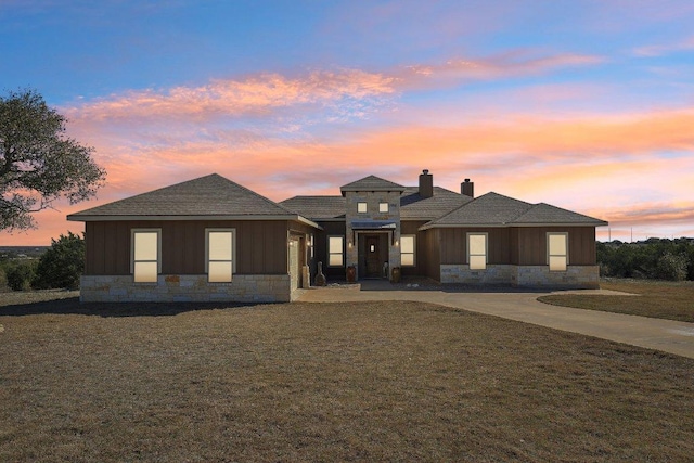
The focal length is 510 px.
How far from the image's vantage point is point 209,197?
18547 millimetres

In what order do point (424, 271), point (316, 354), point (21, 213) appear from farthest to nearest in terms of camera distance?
point (424, 271), point (21, 213), point (316, 354)

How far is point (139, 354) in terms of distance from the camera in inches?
365

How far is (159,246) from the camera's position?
17.5 m

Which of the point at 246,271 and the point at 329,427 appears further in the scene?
the point at 246,271

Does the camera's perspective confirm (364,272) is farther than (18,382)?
Yes

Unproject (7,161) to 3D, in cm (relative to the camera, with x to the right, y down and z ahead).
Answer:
(-1307, -271, 1961)

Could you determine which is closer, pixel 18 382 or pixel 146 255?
pixel 18 382

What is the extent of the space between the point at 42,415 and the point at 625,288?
23196 millimetres

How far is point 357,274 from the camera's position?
1047 inches

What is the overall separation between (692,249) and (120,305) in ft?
110

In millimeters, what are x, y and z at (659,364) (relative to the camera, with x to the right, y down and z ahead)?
(5033, 2146, 8203)

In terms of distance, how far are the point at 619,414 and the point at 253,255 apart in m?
13.2

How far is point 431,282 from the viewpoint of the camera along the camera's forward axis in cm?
2511

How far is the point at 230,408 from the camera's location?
20.0 feet

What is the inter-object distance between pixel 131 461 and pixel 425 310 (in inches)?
437

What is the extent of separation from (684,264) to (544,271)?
1422 centimetres

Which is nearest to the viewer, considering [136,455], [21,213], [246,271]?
[136,455]

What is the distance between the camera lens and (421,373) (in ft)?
25.3

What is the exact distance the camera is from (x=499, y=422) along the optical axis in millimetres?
5645

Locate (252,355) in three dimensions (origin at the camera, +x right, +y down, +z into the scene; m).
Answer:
(-1.69, 2.20, 9.07)

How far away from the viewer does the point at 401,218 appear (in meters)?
28.2

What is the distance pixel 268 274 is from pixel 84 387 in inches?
407
